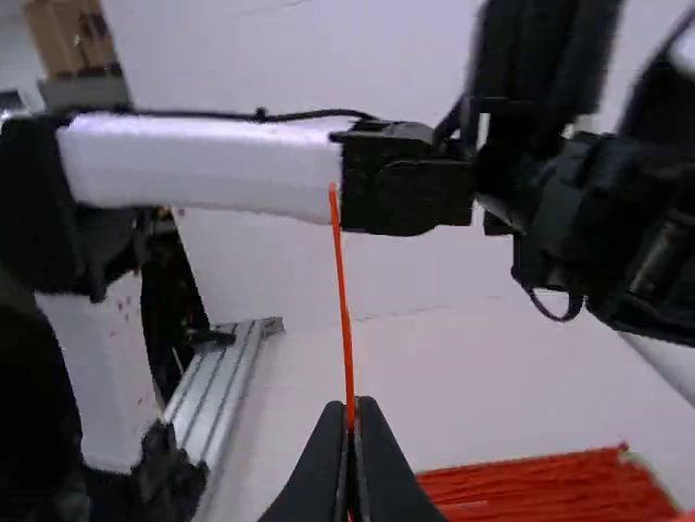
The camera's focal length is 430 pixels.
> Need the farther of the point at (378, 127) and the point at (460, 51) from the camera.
point at (460, 51)
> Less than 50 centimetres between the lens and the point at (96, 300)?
Yes.
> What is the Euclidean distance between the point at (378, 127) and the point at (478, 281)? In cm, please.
69.8
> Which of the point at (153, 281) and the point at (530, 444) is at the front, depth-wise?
point at (530, 444)
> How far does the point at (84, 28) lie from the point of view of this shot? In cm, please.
207.0
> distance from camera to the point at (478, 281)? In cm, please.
88.5
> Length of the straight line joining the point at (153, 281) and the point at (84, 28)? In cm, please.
133.6
